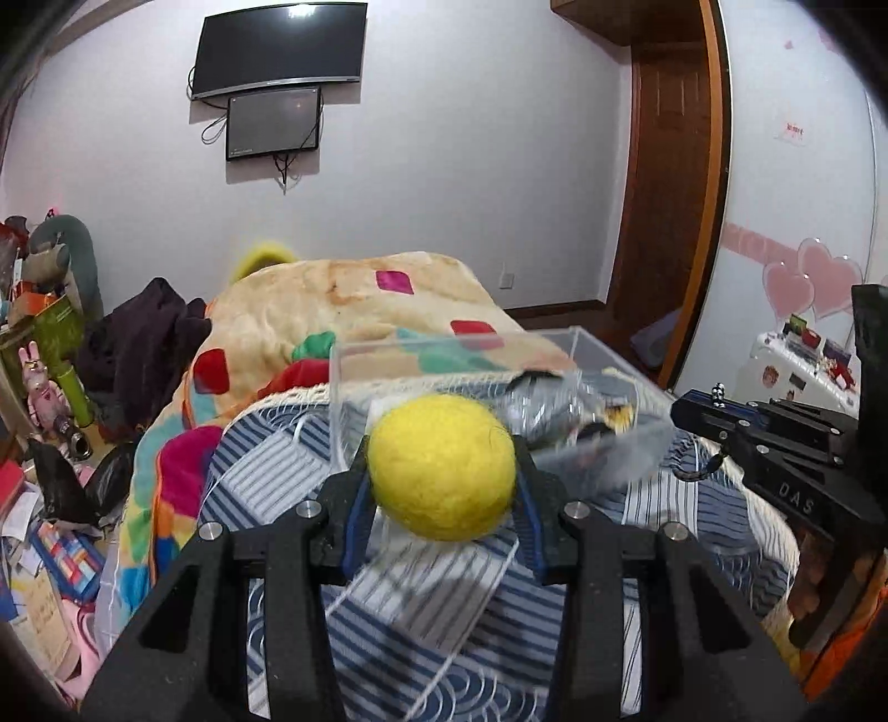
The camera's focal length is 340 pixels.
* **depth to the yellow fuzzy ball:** 8.8 cm
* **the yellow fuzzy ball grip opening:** 4.2 cm
